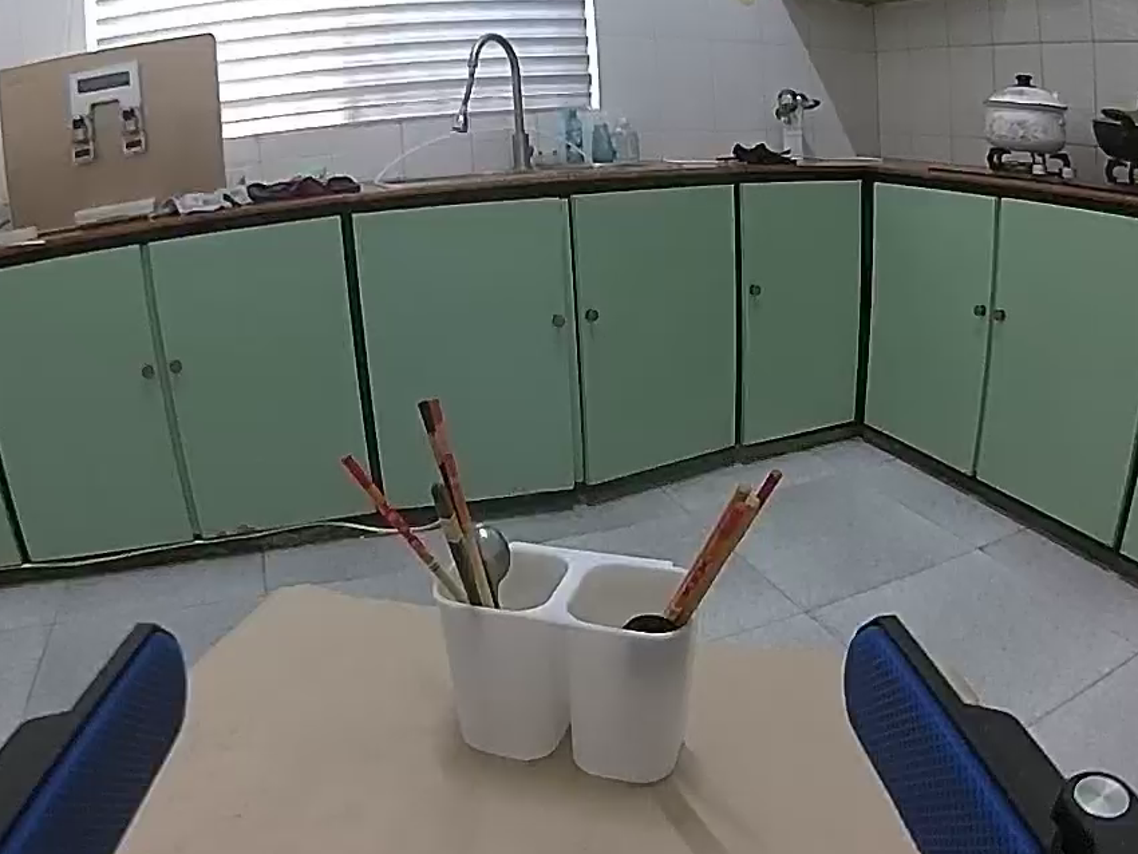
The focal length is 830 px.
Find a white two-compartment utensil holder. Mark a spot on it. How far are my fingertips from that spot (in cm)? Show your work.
Where the fingertips would meet: at (520, 618), depth ≈ 12.9 cm
White two-compartment utensil holder: at (548, 660), depth ≈ 45.2 cm
Forward = object depth − fingertip depth = 45.2 − 12.9 = 32.3 cm
Right of the fingertips ≈ 1.8 cm
Down from the fingertips ≈ 11.6 cm
Distance = √(forward² + right² + down²) = √(32.3² + 1.8² + 11.6²) = 34.4 cm
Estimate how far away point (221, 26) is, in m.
1.982
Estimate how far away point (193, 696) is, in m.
0.558
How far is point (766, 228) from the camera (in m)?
1.985
